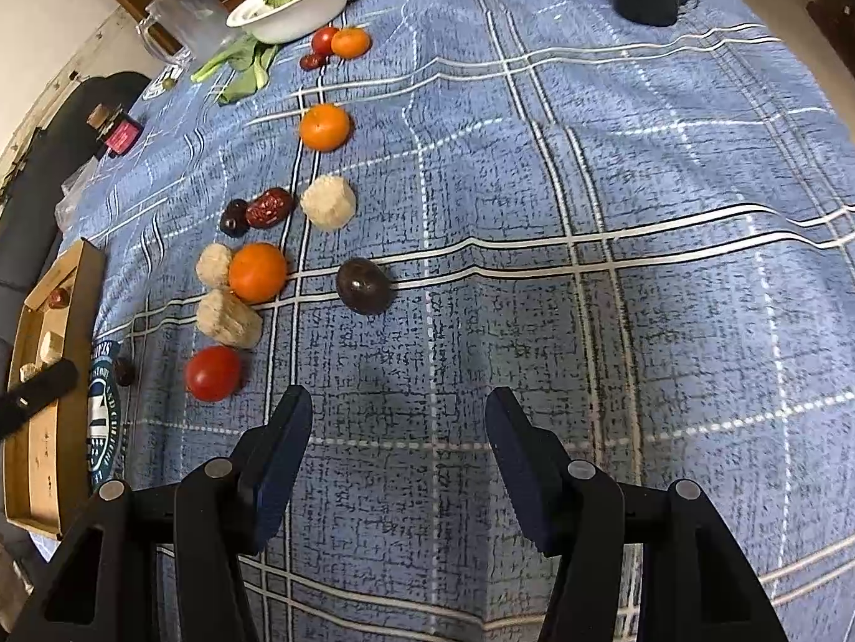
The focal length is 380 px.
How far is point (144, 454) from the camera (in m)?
0.200
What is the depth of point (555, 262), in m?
0.153
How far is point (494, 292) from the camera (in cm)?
15.7
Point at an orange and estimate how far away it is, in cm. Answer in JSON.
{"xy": [258, 270], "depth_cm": 19.0}
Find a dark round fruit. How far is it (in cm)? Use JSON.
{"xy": [362, 283], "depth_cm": 16.8}
